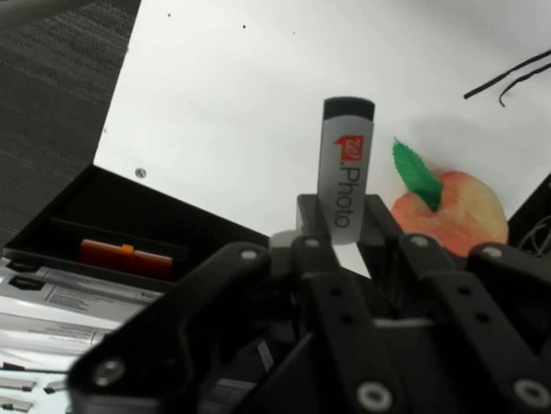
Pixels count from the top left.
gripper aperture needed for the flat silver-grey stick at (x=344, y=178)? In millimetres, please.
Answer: 18 millimetres
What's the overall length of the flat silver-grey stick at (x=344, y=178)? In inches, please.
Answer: 2.2 inches
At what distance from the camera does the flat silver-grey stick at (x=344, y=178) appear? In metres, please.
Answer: 0.159 metres
